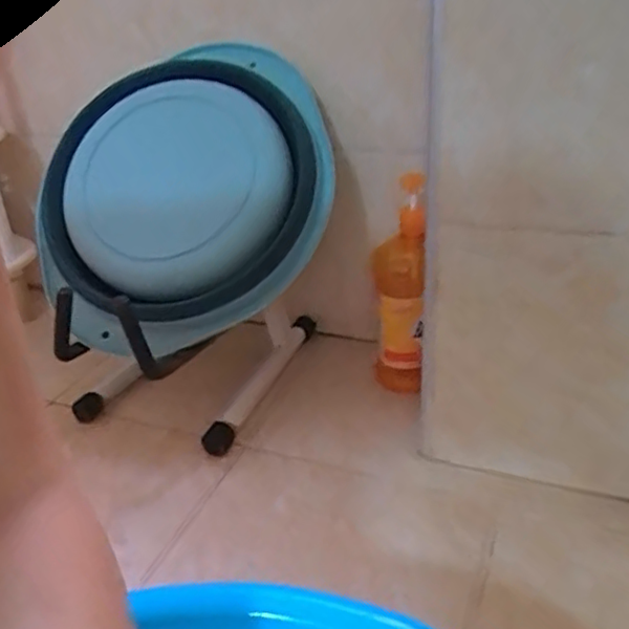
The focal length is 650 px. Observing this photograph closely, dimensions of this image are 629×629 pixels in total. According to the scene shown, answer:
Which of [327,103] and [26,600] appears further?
[327,103]

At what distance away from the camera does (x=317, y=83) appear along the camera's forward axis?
859 mm

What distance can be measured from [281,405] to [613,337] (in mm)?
431

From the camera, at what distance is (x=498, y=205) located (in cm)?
59.2

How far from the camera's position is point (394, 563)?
24.36 inches

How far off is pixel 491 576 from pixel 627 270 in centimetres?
30.0

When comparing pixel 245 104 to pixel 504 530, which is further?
pixel 245 104

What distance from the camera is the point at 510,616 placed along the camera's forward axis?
1.842 ft

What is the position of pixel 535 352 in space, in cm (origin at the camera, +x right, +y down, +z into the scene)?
(22.0, 3.8, 65.2)

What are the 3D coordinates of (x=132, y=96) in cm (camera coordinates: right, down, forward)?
(-22.8, -27.2, 81.9)

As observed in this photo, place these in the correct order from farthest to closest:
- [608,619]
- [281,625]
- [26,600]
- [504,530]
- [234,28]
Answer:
1. [234,28]
2. [504,530]
3. [608,619]
4. [281,625]
5. [26,600]

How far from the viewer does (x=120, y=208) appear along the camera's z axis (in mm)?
775

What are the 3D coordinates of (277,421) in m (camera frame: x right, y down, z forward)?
(-0.047, 0.137, 0.833)

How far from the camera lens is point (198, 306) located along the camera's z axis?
0.725 metres

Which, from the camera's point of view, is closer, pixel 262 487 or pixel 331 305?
pixel 262 487

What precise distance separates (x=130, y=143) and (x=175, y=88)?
0.087 m

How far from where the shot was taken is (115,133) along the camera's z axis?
2.622ft

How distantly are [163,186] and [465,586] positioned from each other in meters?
0.541

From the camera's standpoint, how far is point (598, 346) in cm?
62.0

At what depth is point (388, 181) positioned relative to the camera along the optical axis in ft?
2.642

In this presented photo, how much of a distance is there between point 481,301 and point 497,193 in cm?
10.6

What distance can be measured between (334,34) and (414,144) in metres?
0.190

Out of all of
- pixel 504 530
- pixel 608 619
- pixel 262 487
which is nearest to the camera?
pixel 608 619
